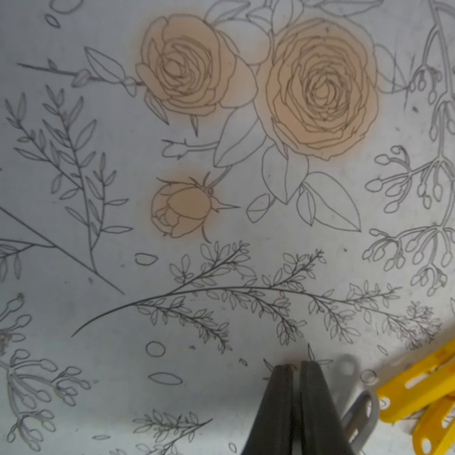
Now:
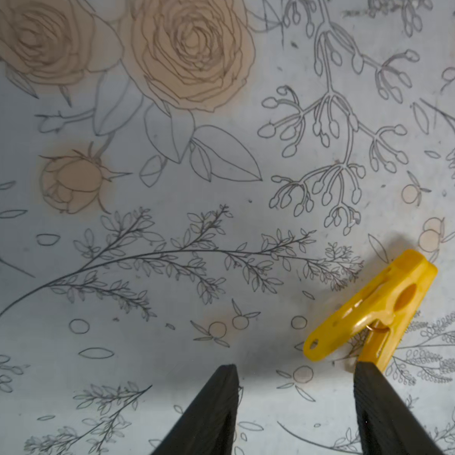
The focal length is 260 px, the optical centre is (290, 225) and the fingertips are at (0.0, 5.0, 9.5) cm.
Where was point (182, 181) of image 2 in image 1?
[285, 222]
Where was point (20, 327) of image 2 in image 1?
[99, 341]
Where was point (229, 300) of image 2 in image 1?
[305, 344]
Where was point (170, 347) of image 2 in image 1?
[238, 383]
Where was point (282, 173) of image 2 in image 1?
[381, 227]
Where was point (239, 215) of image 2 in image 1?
[332, 261]
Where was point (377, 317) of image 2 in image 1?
out of view
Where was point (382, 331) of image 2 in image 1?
[452, 399]
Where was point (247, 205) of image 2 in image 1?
[341, 254]
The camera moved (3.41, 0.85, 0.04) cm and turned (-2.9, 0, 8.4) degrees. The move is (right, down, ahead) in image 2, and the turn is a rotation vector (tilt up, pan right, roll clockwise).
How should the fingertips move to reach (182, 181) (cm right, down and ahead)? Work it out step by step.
In image 1: (285, 222)
Lens distortion: small
Without the rotation = (285, 222) rotated by (2.9, 0, -8.4) degrees = (284, 210)
Disparity in x = 284 - 182 = 102 px
Pixels from centre = 284 - 290 = -6 px
Depth = (focal length × move right - pixels from centre × move ahead) / disparity = (260 × 3.41 - (-6) × 0.04) / 102 = (886.6 - (-0.24)) / 102 = 886.84 / 102 = 8.7 cm
Right of the camera = (x - centre x) × depth / focal length = (182 - 290) × 8.7 / 260 = -3.6 cm
Down from the camera = (y - centre y) × depth / focal length = (181 - 225) × 8.7 / 260 = -1.5 cm
From the fingertips = (right, down, depth) - fingertips = (-3.6, -1.5, 8.7) - (0.0, 5.0, 9.5) = (-3.6, -6.5, -0.8) cm
Is that point where the fingertips would close? no
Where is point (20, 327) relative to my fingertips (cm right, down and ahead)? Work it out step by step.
In image 1: (99, 341)
Lens distortion: small
Without the rotation = (99, 341) rotated by (2.9, 0, -8.4) degrees = (121, 351)
Disparity in x = 121 - 20 = 101 px
Pixels from centre = 121 - 290 = -169 px
Depth = (focal length × move right - pixels from centre × move ahead) / disparity = (260 × 3.41 - (-169) × 0.04) / 101 = (886.6 - (-6.76)) / 101 = 893.36 / 101 = 8.8 cm
Right of the camera ≈ -9.1 cm
Down from the camera ≈ 3.2 cm
From the fingertips = (right, down, depth) - fingertips = (-9.1, 3.2, 8.8) - (0.0, 5.0, 9.5) = (-9.1, -1.8, -0.7) cm
Is that point where the fingertips would close? no
